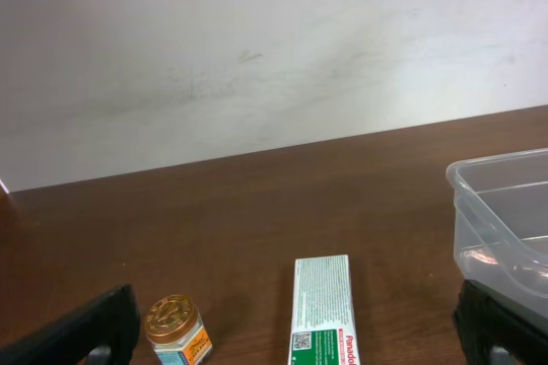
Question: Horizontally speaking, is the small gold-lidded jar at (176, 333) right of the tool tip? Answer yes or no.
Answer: no

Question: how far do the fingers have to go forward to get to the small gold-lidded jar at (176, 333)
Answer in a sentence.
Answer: Only counting the approach direction, the small gold-lidded jar at (176, 333) is forward of the fingertip plane by 95 mm.

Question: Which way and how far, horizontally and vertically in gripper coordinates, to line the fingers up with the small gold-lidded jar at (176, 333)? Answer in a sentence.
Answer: The in-plane displacement from the gripper axis to the small gold-lidded jar at (176, 333) amounts to 90 mm left and 130 mm down.

